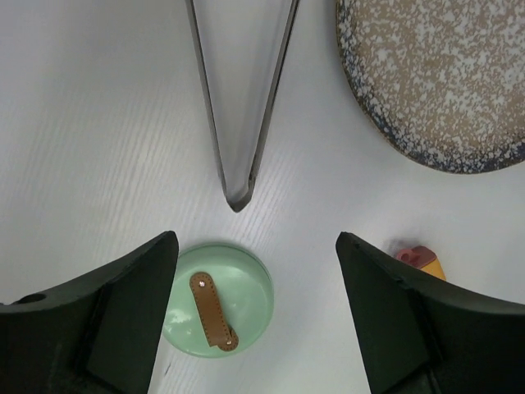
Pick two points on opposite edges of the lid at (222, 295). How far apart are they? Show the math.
Actual span ≈ 10.1 cm
Edge pixels: (209, 356), (234, 246)
Span in pixels = sqrt((234 - 209)^2 + (356 - 246)^2) = 113 px
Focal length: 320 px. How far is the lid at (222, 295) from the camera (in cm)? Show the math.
Distance = focal length * actual span / span in pixels = 320 * 10.1 / 113 = 28.6 cm
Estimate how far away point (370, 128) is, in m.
0.281
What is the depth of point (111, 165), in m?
0.257
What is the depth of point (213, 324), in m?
0.262
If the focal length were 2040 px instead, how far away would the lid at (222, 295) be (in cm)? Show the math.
Distance = focal length * actual span / span in pixels = 2040 * 10.1 / 113 = 182.3 cm
